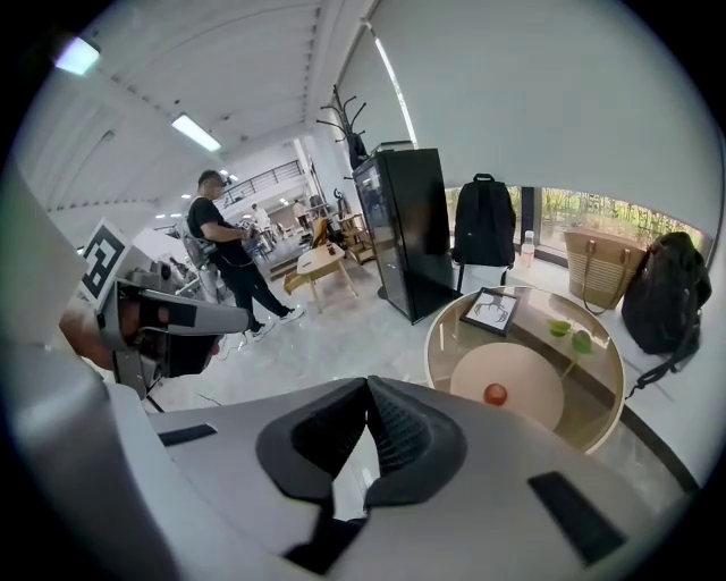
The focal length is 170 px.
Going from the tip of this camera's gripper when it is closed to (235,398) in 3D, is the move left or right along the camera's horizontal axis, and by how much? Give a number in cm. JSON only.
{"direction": "left", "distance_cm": 105.4}

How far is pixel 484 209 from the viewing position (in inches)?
31.90

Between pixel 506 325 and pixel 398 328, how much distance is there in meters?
0.88

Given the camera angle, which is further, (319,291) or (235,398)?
(319,291)

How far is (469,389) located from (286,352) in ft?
4.71

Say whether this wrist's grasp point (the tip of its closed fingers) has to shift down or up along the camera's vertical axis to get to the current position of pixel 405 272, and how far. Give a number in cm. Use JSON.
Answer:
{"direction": "up", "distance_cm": 16.5}

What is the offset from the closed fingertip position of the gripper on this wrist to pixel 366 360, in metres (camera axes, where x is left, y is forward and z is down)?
(-0.006, 1.010, 0.422)

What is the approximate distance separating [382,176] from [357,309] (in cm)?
118.5

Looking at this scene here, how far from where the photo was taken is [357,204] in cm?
281.6

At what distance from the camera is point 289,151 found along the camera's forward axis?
11.202ft

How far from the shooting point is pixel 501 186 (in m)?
0.72

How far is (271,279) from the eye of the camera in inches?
128.54

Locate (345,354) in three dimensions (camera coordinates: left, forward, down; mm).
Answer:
(159, 1211, 472)

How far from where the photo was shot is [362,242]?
2976mm

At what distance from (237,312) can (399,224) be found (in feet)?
3.02

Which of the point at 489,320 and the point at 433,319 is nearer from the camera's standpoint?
the point at 489,320

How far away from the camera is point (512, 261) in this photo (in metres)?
0.76

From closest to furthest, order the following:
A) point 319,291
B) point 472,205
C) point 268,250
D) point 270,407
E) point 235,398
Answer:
point 270,407
point 472,205
point 235,398
point 319,291
point 268,250

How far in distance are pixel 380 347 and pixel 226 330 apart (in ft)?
3.70

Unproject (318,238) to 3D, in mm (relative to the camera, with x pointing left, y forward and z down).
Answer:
(769, 2572, -816)

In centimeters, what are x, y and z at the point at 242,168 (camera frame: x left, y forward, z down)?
(305.0, 309.7, -298.9)

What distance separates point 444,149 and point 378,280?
1472mm

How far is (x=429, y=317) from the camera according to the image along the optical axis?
128.7 cm

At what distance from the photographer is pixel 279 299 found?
2.47 m

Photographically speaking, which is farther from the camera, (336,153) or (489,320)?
(336,153)

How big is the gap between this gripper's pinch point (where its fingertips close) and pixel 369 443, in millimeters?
880

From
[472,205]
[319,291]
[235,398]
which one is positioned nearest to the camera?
[472,205]
